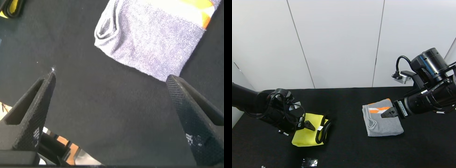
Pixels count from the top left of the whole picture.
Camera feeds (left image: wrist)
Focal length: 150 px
The camera is separated from the grey towel at 157,37 by 25.2 cm.
Measured from the camera, the point at 125,146 is 34.7 cm away.
The point at 145,115 is at a depth of 32.7 cm.
In camera coordinates, the point at 66,112 has a depth of 35.2 cm.
The direct distance between the grey towel at 157,37 and the point at 11,125 works out to 23.9 cm.
From the viewpoint of this photo, the point at 185,64 is 29.8 cm away.
